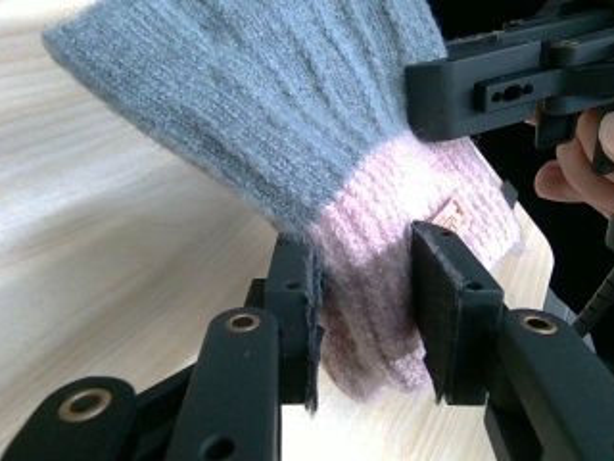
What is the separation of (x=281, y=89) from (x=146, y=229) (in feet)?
0.425

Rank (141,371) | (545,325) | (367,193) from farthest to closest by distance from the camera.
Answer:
1. (141,371)
2. (367,193)
3. (545,325)

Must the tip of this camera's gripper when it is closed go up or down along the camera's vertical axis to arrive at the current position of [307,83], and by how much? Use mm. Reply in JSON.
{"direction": "up", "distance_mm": 40}

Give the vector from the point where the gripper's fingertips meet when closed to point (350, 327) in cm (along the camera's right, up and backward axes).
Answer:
(-0.6, -1.5, 1.8)

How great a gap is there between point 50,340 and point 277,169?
126mm

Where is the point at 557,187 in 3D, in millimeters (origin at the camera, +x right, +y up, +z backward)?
(129, 22, -207)

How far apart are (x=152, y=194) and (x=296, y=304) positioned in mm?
150

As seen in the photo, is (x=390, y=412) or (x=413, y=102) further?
(x=390, y=412)

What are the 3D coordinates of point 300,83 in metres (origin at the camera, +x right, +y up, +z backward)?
(-0.001, 0.032, -0.090)

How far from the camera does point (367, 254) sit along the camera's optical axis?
9.0 cm

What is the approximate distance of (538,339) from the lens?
0.199 ft

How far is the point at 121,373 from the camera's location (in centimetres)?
16.5

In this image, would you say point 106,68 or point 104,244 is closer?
point 106,68

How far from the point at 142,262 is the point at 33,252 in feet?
0.132

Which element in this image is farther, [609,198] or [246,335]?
[609,198]

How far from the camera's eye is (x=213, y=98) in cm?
8.0

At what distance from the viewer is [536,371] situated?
0.176 feet

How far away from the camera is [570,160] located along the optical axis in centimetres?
18.9

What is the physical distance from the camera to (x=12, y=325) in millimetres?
153

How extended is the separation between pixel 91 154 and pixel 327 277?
0.152 metres

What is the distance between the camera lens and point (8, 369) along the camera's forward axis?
14.8 centimetres

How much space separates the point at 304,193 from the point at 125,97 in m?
0.037

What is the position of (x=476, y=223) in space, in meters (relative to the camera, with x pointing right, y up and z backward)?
(0.051, 0.002, -0.123)

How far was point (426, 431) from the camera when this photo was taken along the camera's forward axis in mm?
234

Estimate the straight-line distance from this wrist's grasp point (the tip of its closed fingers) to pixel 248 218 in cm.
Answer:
12.5

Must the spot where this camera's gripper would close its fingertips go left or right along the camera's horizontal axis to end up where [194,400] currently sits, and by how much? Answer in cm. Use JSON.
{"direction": "left", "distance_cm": 2.9}

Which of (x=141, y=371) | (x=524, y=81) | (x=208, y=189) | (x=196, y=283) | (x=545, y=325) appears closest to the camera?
(x=545, y=325)
